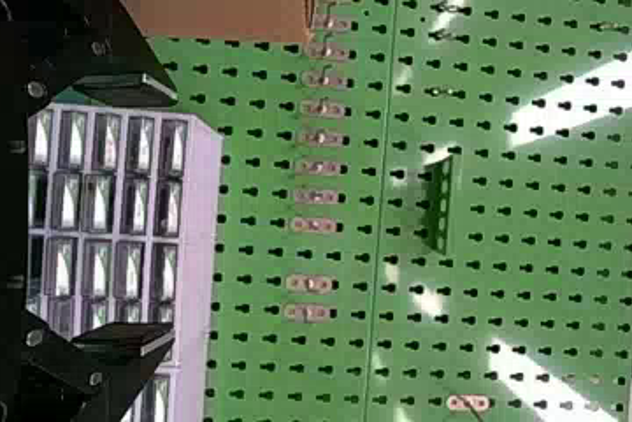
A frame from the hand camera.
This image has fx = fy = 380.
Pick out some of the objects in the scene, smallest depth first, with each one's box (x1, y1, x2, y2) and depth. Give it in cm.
1. white drawer organizer: [28, 104, 223, 422]; 56.9 cm
2. green metal bracket: [418, 156, 455, 255]; 77.9 cm

